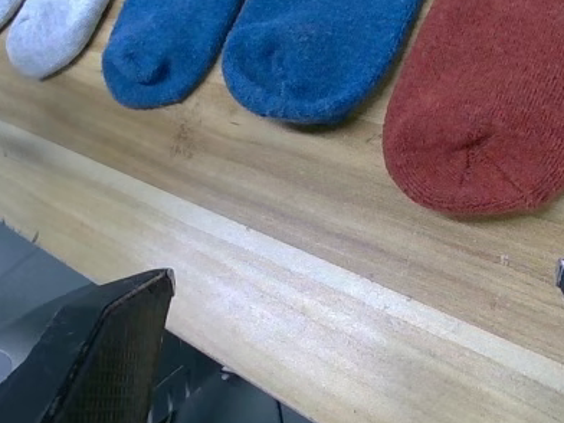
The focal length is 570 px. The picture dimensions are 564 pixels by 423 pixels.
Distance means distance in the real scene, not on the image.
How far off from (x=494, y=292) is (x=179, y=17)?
199 millimetres

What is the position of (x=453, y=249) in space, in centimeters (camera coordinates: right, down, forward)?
(5.6, 1.3, 17.9)

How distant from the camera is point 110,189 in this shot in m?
0.28

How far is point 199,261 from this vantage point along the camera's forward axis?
0.784ft

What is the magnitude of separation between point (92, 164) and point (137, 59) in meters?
0.06

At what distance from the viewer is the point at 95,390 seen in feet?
0.23

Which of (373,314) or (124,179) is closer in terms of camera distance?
(373,314)

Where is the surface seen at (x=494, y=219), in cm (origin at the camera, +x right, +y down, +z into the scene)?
(6.8, 0.3, 17.4)

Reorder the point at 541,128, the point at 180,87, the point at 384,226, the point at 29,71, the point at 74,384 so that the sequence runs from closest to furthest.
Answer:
the point at 74,384 < the point at 541,128 < the point at 384,226 < the point at 180,87 < the point at 29,71

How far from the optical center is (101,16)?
1.085 feet

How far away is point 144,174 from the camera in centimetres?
27.3

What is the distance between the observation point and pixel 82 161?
11.86 inches

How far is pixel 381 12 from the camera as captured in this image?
21.6 cm

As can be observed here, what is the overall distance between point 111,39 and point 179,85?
0.06 meters

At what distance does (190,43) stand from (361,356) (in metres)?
0.17

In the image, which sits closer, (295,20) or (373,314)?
(373,314)

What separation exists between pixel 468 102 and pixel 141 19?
18.2 centimetres

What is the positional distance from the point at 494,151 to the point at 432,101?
0.03 m

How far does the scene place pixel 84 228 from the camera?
0.936 feet

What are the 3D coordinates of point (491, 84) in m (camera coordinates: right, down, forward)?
(0.069, -0.042, 0.180)

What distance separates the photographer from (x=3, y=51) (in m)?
0.38

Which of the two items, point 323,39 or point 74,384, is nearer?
point 74,384

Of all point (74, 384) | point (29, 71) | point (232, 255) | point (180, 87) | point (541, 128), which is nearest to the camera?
point (74, 384)
